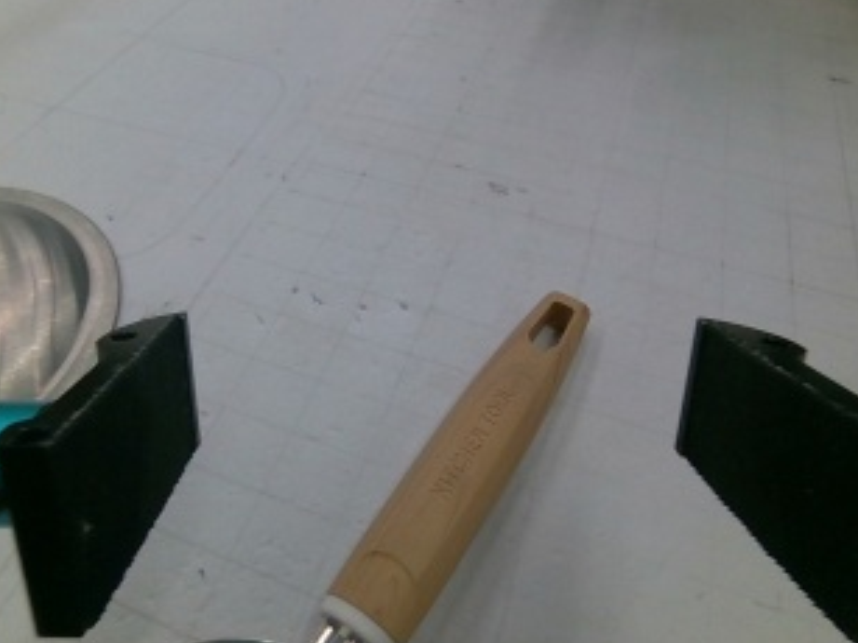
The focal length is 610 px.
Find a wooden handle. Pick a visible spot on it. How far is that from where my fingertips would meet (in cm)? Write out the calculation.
Where the fingertips would meet: pixel (429, 356), depth ≈ 11.4 cm
Wooden handle: pixel (395, 574), depth ≈ 13.9 cm
Forward = object depth − fingertip depth = 13.9 − 11.4 = 2.5 cm
Right of the fingertips ≈ -0.6 cm
Down from the fingertips ≈ 5.2 cm
Distance = √(forward² + right² + down²) = √(2.5² + (-0.6)² + 5.2²) = 5.8 cm
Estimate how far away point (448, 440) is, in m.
0.162
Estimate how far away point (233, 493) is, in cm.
17.1
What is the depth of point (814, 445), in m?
0.068
